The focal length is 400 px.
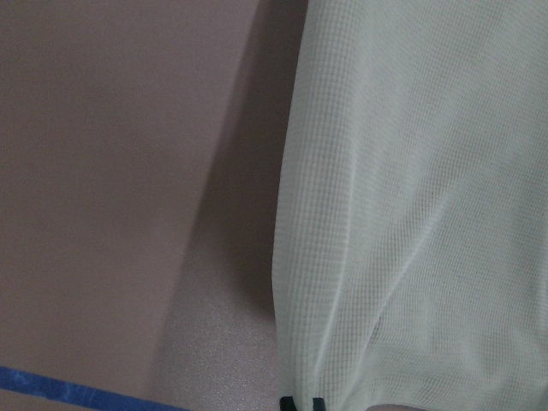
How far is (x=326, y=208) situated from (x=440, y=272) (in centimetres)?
10.1

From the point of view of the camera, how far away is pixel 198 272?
0.613ft

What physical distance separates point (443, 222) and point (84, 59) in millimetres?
192

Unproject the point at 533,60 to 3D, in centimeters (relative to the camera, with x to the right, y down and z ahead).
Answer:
(14.6, -8.3, 22.3)

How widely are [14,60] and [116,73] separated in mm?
38

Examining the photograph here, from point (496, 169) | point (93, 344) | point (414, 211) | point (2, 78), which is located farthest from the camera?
point (496, 169)

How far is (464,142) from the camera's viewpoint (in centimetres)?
21.8

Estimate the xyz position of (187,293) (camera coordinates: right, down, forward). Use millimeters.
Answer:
(-41, 40, 187)

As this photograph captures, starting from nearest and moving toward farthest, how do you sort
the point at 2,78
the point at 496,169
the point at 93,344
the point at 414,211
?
the point at 2,78, the point at 93,344, the point at 414,211, the point at 496,169

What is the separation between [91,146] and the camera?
0.551 feet

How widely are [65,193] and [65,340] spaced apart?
0.06 m

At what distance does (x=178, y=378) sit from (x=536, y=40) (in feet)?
0.86

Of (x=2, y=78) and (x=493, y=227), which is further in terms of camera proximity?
(x=493, y=227)

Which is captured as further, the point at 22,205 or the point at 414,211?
the point at 414,211

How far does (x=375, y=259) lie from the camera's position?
7.60 inches

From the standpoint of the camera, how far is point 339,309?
0.18 m

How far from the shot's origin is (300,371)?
0.15 metres

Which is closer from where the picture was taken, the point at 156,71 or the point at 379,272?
the point at 156,71

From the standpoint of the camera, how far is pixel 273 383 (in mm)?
203

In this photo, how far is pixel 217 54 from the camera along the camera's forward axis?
0.18m

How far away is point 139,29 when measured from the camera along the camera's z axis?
167 mm

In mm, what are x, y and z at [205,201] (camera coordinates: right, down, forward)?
(-32, -3, 184)

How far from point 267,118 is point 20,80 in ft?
0.34
